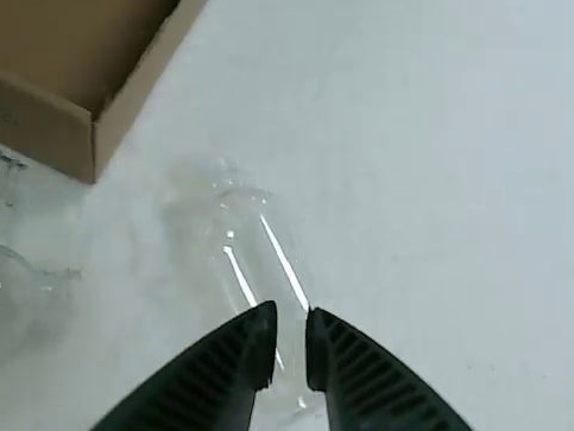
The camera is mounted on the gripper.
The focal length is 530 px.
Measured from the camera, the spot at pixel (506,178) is 12.6 inches away.
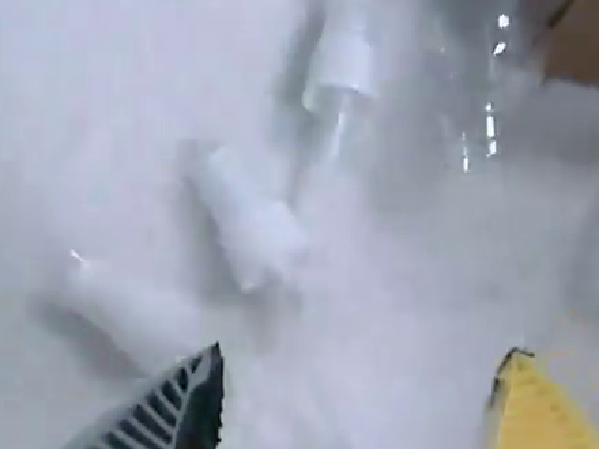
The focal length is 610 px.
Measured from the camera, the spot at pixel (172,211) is 7.7 inches away.
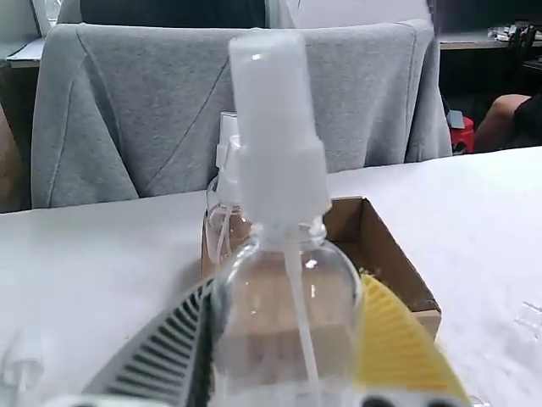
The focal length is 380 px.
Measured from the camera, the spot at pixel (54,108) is 16.5 inches away.
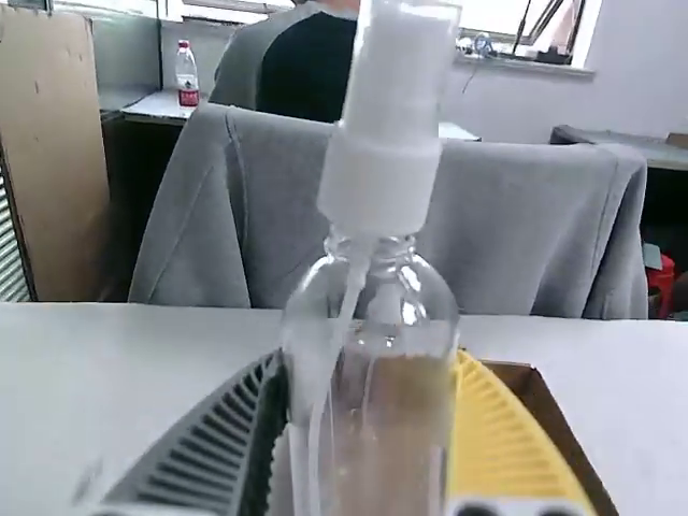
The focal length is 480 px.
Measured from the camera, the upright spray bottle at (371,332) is 4.1 inches away.
